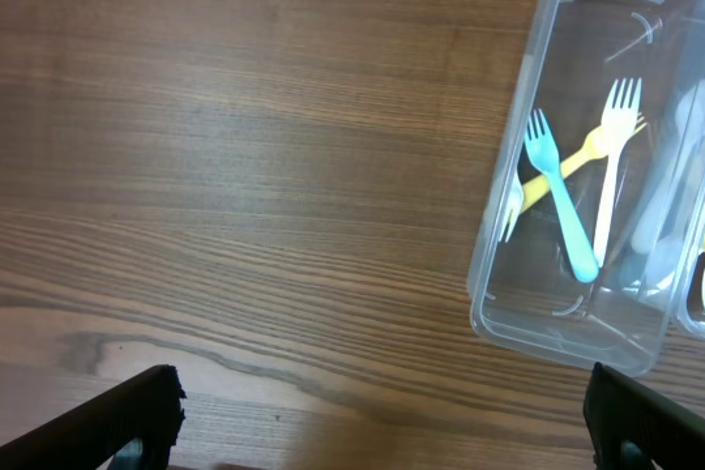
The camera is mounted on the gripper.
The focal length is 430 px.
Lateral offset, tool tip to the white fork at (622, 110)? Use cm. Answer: 21cm right.
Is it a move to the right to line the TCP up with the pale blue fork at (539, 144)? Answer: Yes.
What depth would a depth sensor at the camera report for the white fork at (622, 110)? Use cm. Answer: 38cm.
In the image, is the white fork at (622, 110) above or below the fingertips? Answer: Above.
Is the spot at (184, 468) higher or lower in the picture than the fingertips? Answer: Lower.
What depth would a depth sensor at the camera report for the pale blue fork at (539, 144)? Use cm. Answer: 38cm.
